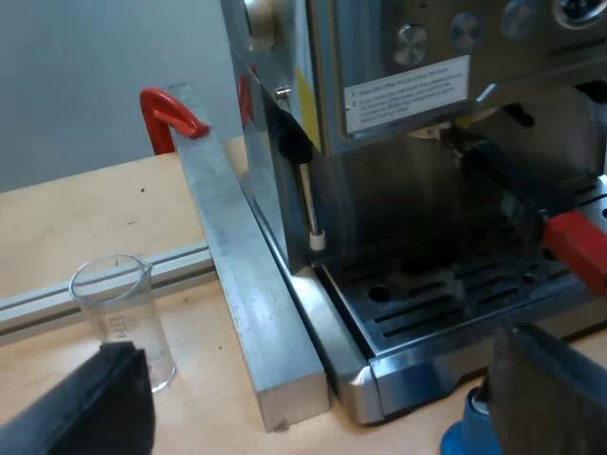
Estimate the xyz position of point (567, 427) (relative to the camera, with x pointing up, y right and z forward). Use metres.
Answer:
(-0.027, 0.037, 0.083)

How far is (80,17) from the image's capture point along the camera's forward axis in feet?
3.131

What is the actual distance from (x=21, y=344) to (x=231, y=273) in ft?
0.691

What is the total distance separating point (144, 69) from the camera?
3.376 feet

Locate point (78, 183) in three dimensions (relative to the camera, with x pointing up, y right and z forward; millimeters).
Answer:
(76, -302, 750)

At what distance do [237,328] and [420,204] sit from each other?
0.189 m

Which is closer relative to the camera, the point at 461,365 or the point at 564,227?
the point at 564,227

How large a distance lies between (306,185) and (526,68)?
17.9 cm

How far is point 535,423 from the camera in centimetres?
9.4

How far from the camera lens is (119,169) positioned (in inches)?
30.22

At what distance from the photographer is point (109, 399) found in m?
0.088

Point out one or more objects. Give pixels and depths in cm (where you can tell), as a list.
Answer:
- red clamp (171, 118): 73.5 cm
- steam wand (308, 190): 44.0 cm
- espresso machine (417, 85): 29.8 cm
- measuring glass (119, 318)
- grey metal bar (251, 284): 48.9 cm
- blue tamper (467, 434): 37.3 cm

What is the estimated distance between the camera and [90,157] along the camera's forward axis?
1.089 m

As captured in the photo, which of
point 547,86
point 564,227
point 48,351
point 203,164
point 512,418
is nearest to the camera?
point 512,418

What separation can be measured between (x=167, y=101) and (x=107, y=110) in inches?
14.90

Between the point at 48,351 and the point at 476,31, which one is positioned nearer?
the point at 476,31

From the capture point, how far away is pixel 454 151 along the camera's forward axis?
35.1cm

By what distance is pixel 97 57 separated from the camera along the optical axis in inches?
39.42
